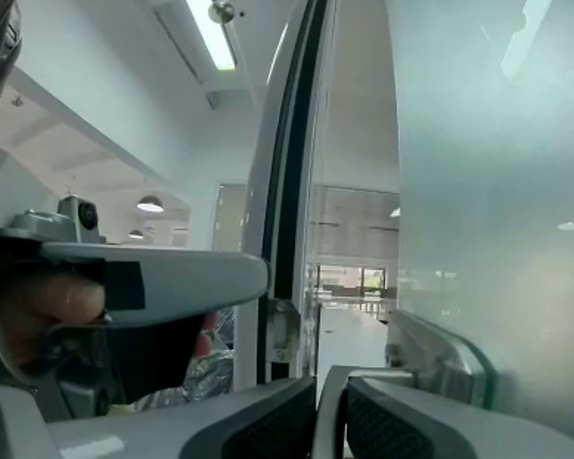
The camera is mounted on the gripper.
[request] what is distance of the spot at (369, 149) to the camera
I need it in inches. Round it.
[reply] 121 inches or so.
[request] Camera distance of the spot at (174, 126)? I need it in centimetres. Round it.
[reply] That's 298 centimetres.
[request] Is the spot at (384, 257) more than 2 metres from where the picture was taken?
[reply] yes
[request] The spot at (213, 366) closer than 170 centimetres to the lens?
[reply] yes
